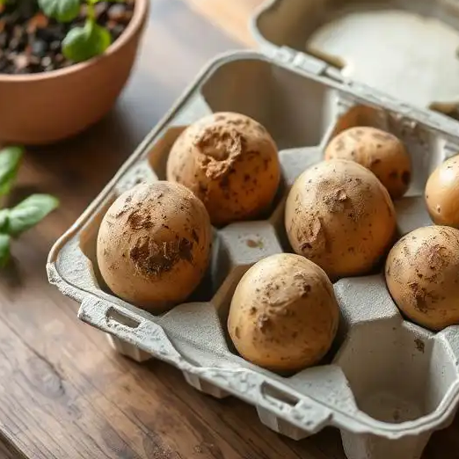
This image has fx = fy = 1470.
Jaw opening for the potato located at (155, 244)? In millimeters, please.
47 mm.
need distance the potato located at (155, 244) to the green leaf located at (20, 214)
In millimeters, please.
113 mm.
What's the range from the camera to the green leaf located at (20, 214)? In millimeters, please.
686 mm.
